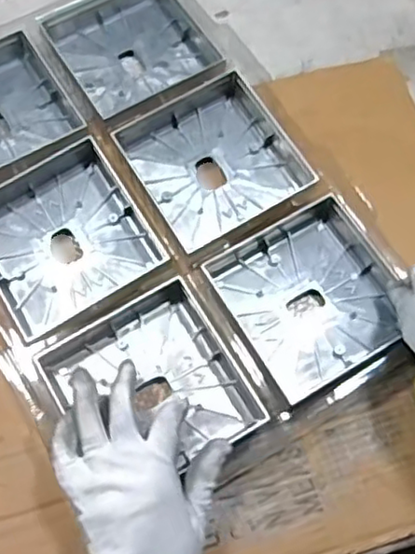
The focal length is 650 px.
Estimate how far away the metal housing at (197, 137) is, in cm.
58.6
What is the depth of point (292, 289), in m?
0.520
